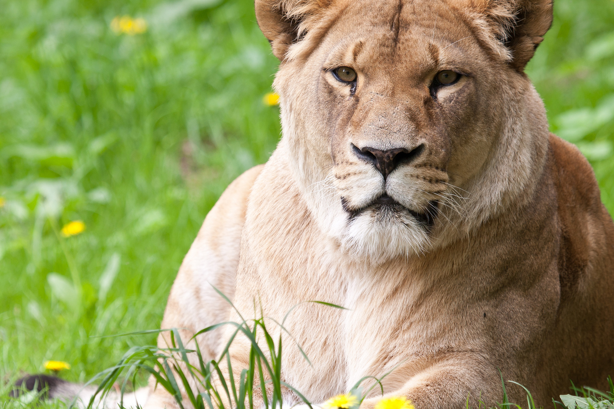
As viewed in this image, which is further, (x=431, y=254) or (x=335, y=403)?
(x=431, y=254)

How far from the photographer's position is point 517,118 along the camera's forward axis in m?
5.58

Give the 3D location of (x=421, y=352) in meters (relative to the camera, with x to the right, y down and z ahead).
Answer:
(0.39, 0.51, 5.57)

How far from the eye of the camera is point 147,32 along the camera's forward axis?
13.1 metres

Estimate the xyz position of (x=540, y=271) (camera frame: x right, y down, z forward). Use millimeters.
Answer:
(824, 238, 5785)

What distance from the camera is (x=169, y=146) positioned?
457 inches

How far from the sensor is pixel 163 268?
8959 millimetres

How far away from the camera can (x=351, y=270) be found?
5.82m

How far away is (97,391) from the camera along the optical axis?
15.6 feet

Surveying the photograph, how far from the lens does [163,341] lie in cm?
737

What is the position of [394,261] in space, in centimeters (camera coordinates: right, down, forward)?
(31, 20, 571)

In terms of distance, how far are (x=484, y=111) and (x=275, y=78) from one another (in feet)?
3.38

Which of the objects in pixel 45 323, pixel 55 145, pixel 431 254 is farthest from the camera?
pixel 55 145

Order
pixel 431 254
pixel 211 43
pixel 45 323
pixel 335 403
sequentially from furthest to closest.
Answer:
pixel 211 43 > pixel 45 323 > pixel 431 254 > pixel 335 403

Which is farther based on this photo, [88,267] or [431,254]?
[88,267]

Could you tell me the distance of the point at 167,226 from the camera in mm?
9819

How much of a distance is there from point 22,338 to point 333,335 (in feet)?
8.08

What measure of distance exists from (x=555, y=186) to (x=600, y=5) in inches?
318

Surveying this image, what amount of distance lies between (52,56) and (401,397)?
25.8ft

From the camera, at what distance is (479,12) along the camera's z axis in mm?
5586

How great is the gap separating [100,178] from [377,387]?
5.66m

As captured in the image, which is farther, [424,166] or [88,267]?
[88,267]

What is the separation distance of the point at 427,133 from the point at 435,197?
23 centimetres
